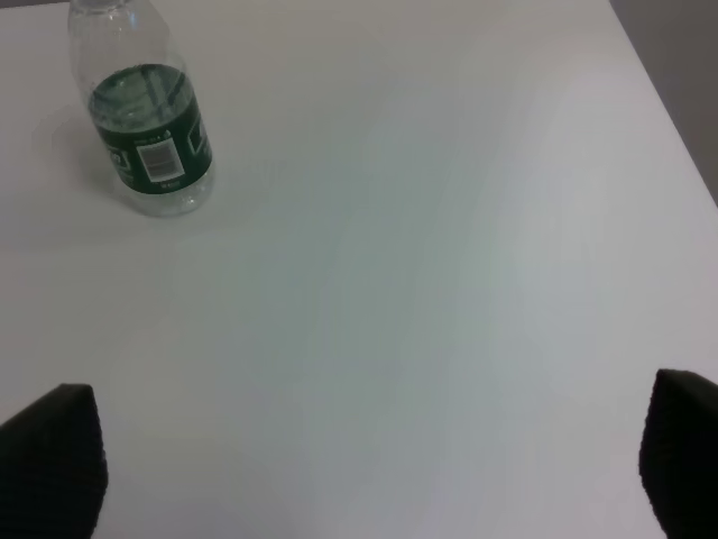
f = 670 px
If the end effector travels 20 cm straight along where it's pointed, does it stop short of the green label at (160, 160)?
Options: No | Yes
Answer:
Yes
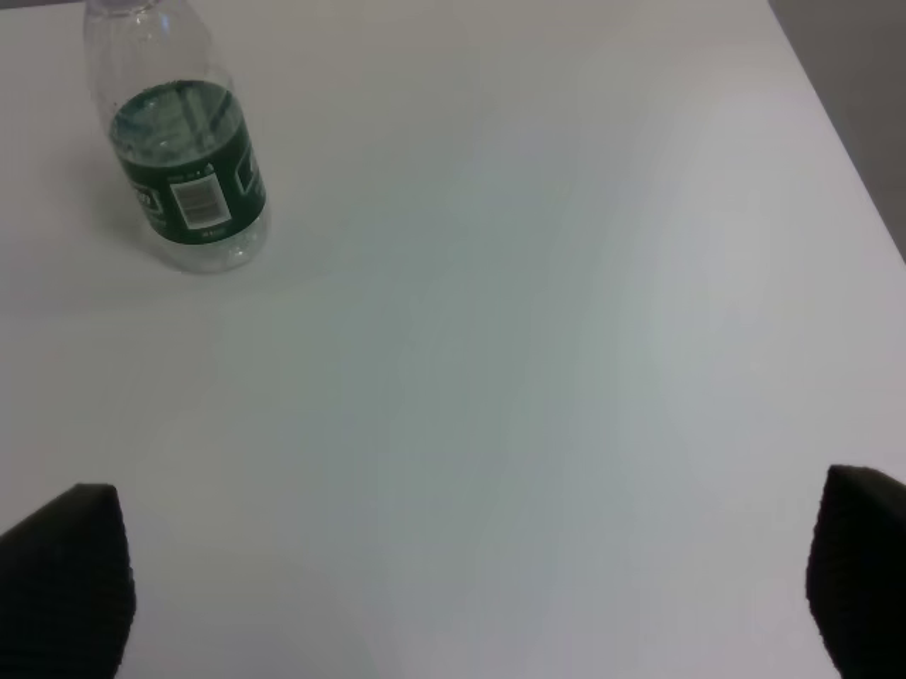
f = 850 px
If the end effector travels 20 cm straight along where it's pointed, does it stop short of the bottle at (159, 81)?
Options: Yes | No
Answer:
Yes
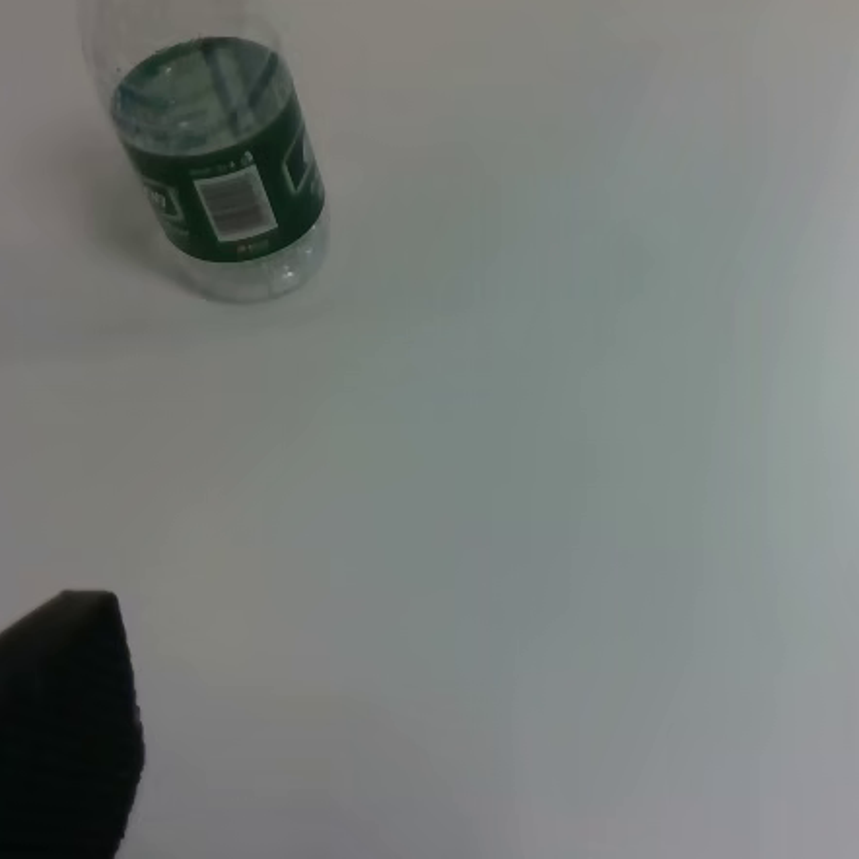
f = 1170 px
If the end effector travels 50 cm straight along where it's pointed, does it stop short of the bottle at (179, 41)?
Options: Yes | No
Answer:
No
